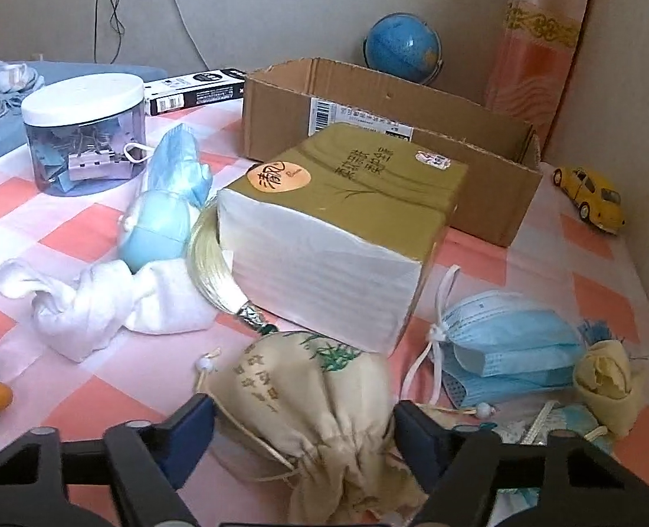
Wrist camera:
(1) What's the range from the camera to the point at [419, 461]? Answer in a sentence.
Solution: The estimated depth of the point at [419, 461] from the camera is 10.5cm.
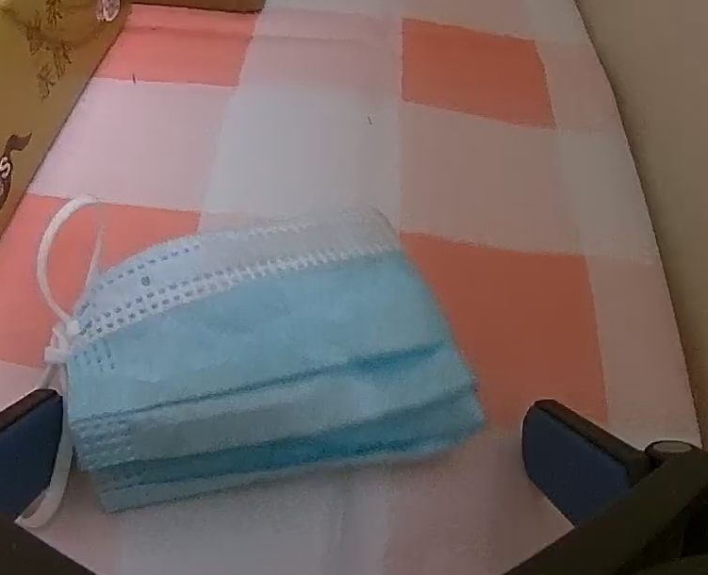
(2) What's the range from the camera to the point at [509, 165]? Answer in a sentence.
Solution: The estimated depth of the point at [509, 165] from the camera is 21.9cm.
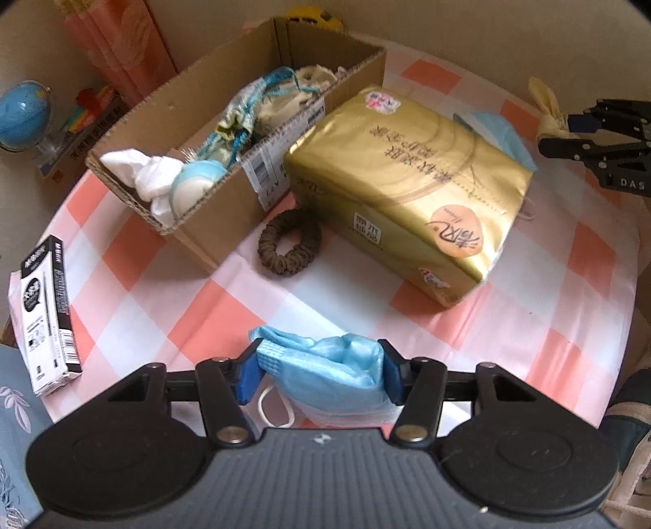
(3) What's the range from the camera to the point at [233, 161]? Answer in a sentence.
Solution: The estimated depth of the point at [233, 161] from the camera is 20.7cm.
